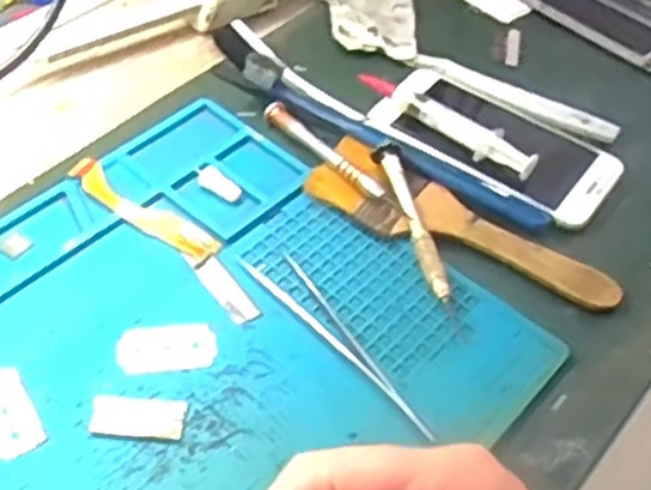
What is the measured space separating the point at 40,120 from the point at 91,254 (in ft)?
0.389

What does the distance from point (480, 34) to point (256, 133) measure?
18.3 cm

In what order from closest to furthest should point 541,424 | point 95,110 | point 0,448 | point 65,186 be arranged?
point 0,448 < point 541,424 < point 65,186 < point 95,110

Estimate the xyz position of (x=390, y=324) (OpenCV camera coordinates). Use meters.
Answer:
(0.031, 0.037, 0.413)

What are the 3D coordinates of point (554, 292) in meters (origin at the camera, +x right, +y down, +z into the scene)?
(0.112, 0.023, 0.434)

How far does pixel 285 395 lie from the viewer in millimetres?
382

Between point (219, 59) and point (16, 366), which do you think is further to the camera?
point (219, 59)

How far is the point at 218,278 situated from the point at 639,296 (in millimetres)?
207

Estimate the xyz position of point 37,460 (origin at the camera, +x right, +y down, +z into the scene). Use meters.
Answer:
(-0.117, 0.087, 0.349)

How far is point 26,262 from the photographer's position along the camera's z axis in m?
0.415

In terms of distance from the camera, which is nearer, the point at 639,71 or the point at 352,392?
the point at 352,392

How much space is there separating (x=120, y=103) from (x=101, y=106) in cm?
1.1

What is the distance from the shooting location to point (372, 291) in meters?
0.425

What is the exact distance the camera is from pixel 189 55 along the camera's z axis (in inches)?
21.18

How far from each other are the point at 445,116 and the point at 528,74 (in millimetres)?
87

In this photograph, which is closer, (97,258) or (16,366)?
(16,366)

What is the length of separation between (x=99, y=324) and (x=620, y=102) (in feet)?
1.082

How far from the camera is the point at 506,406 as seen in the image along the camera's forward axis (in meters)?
0.388

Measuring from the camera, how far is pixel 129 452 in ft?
1.169

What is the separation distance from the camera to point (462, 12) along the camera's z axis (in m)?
0.589

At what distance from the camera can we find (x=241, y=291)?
1.362 ft

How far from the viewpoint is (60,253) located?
0.421 metres

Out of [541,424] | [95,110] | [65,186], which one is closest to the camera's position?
[541,424]
